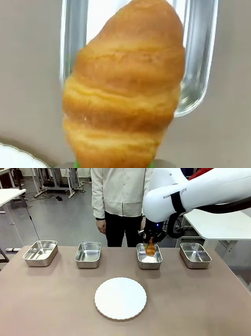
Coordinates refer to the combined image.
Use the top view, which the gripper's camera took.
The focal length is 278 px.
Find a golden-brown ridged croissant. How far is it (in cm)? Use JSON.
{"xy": [124, 90], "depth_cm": 10.7}
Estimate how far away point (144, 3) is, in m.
0.11
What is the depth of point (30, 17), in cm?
27.9
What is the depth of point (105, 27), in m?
0.12
